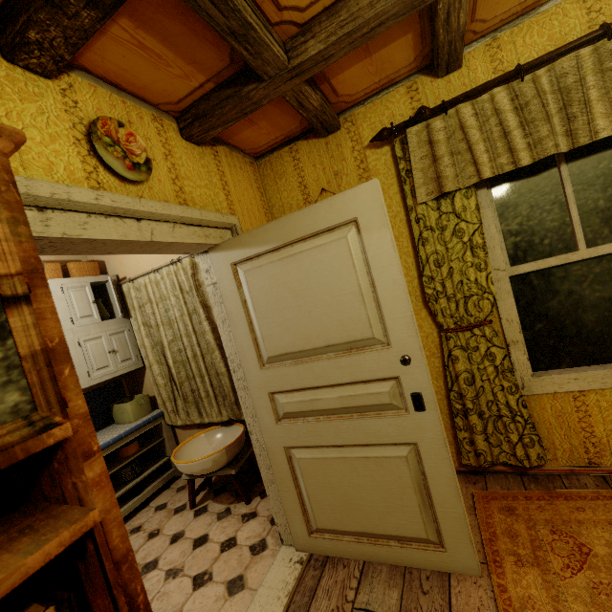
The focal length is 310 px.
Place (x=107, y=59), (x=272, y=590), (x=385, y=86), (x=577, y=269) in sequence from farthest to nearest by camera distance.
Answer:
(x=385, y=86)
(x=577, y=269)
(x=272, y=590)
(x=107, y=59)

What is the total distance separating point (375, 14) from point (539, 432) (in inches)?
105

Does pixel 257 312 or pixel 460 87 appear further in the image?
pixel 460 87

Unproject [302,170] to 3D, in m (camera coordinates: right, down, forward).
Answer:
(-0.03, -1.11, 2.52)

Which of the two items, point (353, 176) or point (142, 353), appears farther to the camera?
point (142, 353)

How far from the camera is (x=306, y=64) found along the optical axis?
5.13 ft

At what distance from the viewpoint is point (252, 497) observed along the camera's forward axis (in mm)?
2805

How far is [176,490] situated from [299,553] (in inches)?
74.8

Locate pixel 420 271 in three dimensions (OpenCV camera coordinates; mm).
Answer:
(848, -259, 2271)

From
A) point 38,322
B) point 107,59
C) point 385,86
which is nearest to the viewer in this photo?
point 38,322

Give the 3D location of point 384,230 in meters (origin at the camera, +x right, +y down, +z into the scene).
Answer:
(0.39, -0.37, 1.50)

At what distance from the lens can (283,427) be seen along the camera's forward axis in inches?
76.2

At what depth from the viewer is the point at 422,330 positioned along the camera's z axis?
233 centimetres

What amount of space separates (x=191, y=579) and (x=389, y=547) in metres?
1.40

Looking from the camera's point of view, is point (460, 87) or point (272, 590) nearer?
point (272, 590)

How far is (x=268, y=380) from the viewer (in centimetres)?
192

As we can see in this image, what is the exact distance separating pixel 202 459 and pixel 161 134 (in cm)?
243

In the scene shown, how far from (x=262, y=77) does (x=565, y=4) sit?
1791mm

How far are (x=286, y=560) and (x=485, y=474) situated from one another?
156cm

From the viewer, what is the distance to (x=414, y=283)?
2.30m

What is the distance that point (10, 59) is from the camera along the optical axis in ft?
3.70

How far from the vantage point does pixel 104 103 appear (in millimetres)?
1457

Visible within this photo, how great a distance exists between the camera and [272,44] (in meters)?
1.40
